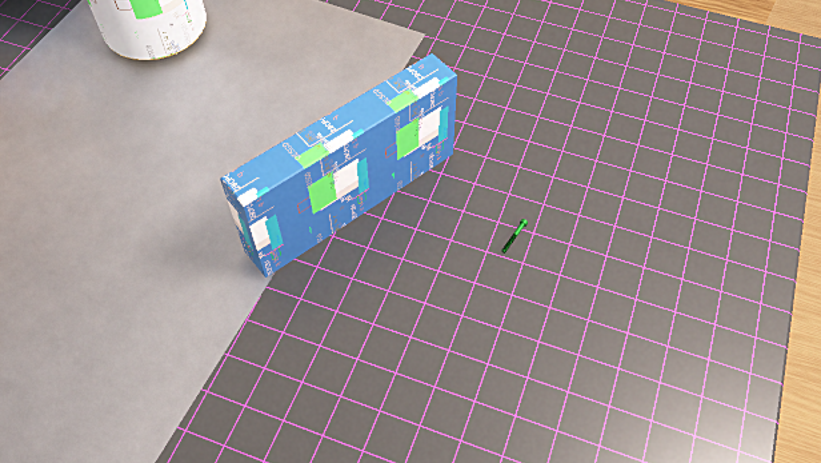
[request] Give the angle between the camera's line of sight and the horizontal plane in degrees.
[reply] 57
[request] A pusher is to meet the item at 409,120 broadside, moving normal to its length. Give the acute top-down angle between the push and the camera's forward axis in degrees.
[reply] 39
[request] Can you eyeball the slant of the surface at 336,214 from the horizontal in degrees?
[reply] 90
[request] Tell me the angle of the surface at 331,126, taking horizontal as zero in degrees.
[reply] 0
